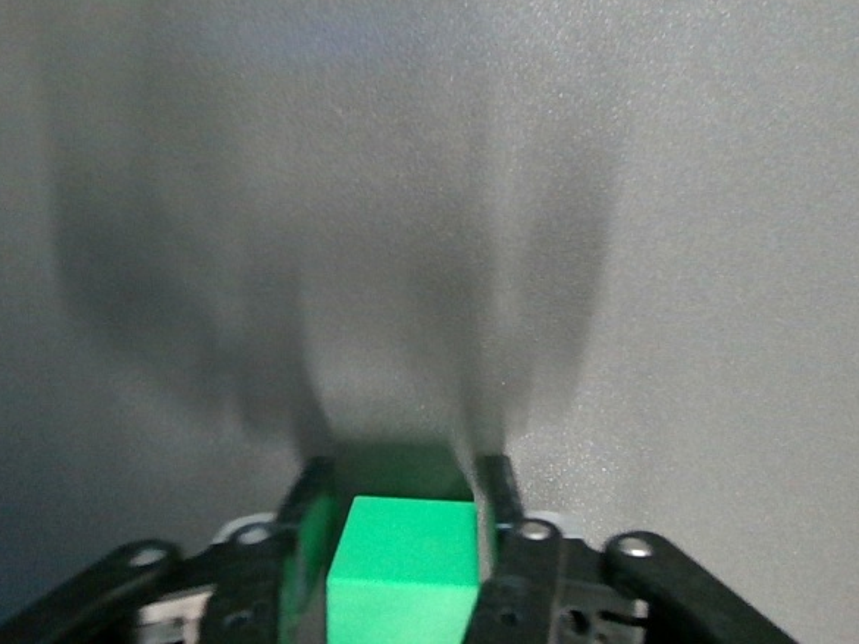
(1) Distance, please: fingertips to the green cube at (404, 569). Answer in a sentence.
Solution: The Euclidean distance from the gripper fingertips to the green cube at (404, 569) is 4.2 centimetres.
